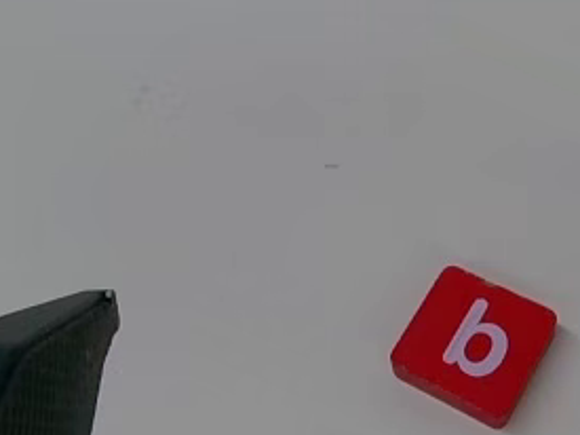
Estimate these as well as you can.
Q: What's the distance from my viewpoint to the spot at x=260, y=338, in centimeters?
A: 21.1cm.
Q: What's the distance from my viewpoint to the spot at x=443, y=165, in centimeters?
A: 23.0cm.
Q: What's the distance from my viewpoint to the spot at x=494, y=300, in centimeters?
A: 19.3cm.
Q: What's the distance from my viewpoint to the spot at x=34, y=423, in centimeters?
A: 7.6cm.
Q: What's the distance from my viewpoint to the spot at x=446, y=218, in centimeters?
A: 22.1cm.
